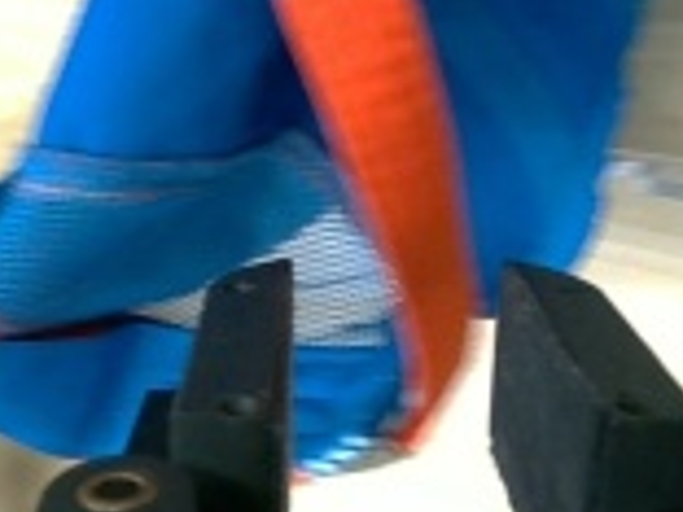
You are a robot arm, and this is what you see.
[request] How far into the scene is the point at <575, 334>, counting from the camera (centimeters)?
[reply] 8.5 centimeters
[request] How far into the scene is the point at <650, 59>, counting from the camera (centimeters)?
[reply] 24.8 centimeters
[request] How far into the scene is the point at <256, 396>, counting from the camera (centimeters)?
[reply] 7.5 centimeters
